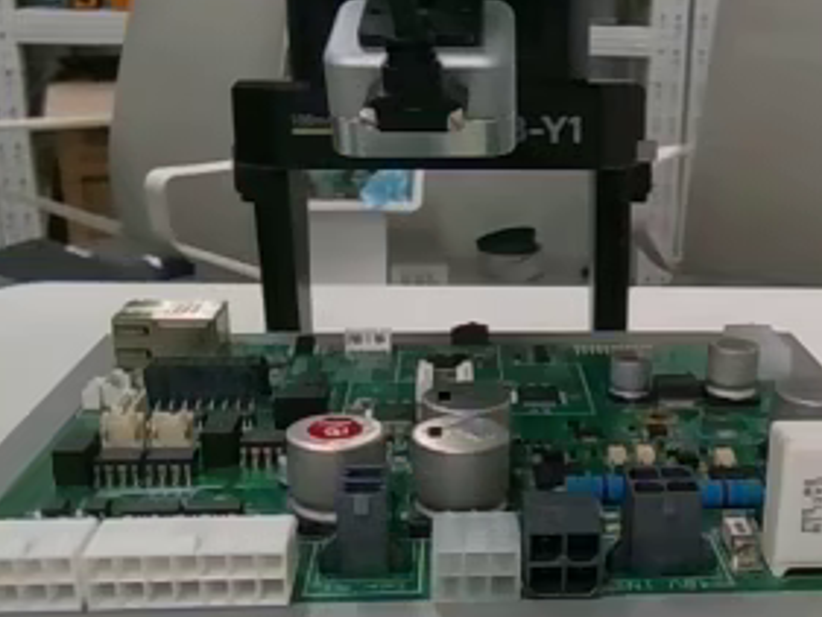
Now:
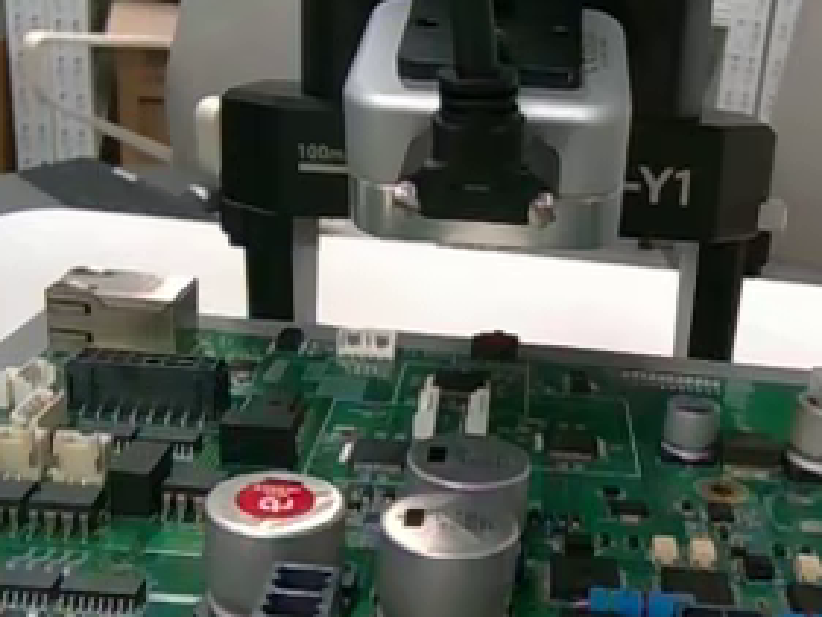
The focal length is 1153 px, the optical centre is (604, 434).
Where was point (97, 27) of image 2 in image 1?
[34, 112]
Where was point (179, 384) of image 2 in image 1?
[232, 378]
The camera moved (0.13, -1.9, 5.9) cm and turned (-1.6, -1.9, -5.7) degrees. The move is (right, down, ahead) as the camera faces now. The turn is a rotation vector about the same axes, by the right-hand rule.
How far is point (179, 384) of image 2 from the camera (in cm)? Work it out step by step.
Match in image 1: (232, 378)
Lens distortion: small
Corrected for the turn = (232, 378) rotated by (1.6, 1.9, 5.7) degrees = (282, 312)
Disparity in x = 282 - 179 = 103 px
Pixels from centre = 282 - 604 = -322 px
Depth = (focal length * move right - pixels from centre * move ahead) / disparity = (1153 * 0.13 - (-322) * 5.9) / 103 = (149.89 - (-1899.8)) / 103 = 2049.69 / 103 = 19.9 cm
